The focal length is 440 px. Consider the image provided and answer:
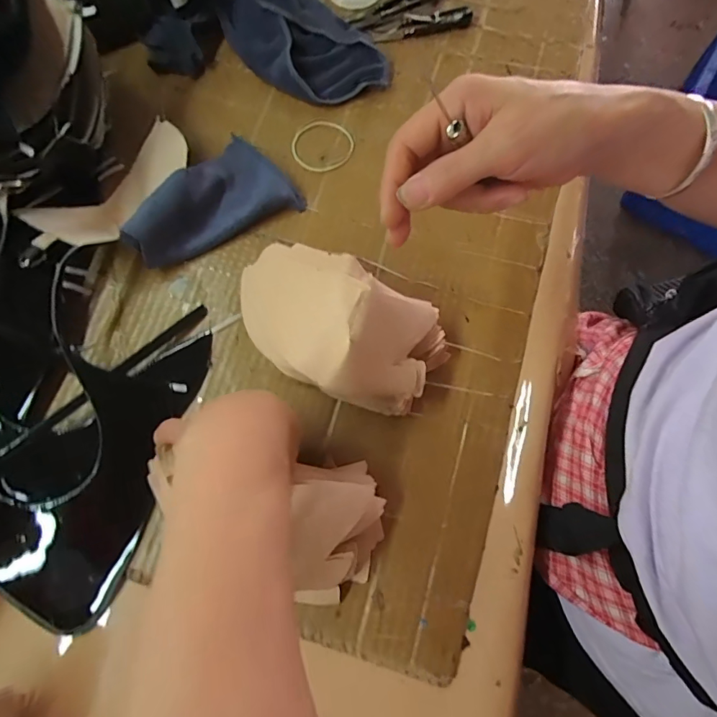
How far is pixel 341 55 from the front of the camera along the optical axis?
43.1 cm

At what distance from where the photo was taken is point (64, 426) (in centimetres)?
34.5

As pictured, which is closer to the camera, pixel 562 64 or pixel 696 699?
pixel 696 699

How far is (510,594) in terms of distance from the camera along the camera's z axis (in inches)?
12.14

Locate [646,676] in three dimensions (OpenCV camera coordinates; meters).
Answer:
(0.191, 0.212, 0.294)

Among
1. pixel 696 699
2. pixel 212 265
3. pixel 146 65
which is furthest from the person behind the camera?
pixel 146 65

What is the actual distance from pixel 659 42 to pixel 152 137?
5.895 ft

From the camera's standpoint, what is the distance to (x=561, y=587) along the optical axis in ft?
1.07

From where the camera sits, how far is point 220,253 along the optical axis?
0.39m

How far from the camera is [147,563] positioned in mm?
330

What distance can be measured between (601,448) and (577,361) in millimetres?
103

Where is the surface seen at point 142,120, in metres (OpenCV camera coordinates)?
(-0.202, -0.222, 0.413)

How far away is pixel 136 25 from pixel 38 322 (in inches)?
12.48

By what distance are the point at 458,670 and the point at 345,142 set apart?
0.44 meters

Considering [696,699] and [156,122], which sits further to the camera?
[156,122]

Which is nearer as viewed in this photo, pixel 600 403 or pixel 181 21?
pixel 600 403

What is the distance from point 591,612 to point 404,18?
0.55 meters

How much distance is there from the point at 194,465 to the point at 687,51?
6.590 ft

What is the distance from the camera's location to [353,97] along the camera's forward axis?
0.42 m

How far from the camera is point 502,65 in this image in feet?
1.40

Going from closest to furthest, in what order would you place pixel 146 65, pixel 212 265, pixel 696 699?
pixel 696 699
pixel 212 265
pixel 146 65

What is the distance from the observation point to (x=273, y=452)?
0.20 m

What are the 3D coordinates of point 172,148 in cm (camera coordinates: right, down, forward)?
(-16.3, -18.4, 38.7)
